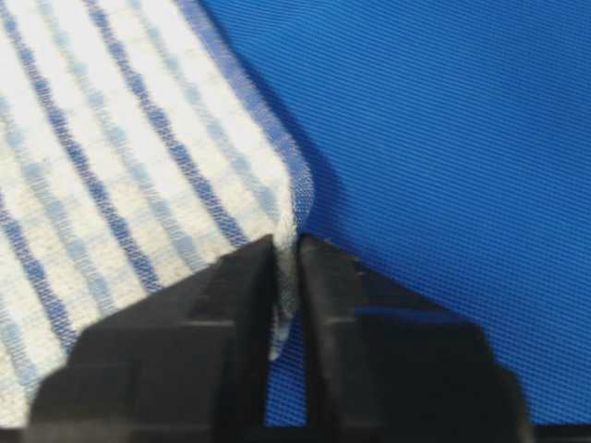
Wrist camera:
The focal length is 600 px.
- Distance between the spot at <92, 27> and the spot at <297, 144> please
a) 44 millimeters b) 72 millimeters c) 28 millimeters d) 17 millimeters
- b
- Determine the distance from the spot at <192, 99> to the spot at <250, 107>.
a) 35 millimeters b) 18 millimeters c) 67 millimeters
- b
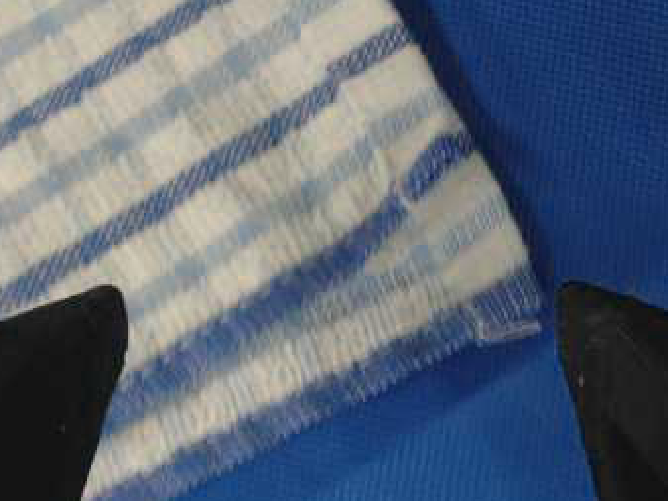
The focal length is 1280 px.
- Distance between the spot at <0, 6> and the spot at <0, 180> please
a) 33 millimeters b) 67 millimeters
- a
- Determine the distance from the spot at <495, 375> to the spot at <180, 101>.
a) 74 millimeters b) 41 millimeters
- a
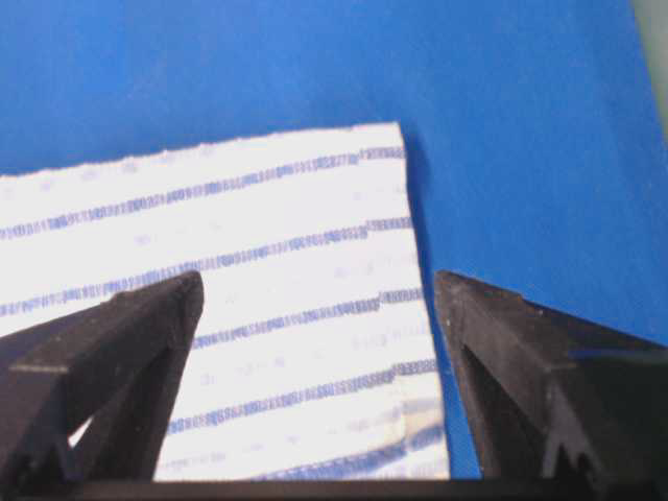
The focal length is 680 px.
- Distance between the spot at <146, 60> and the spot at <342, 365> please
a) 66 millimeters b) 136 millimeters c) 15 millimeters d) 32 millimeters
- b
- Determine the distance from the spot at <126, 461> to the spot at <639, 224>.
a) 224 millimeters b) 414 millimeters c) 764 millimeters
- a
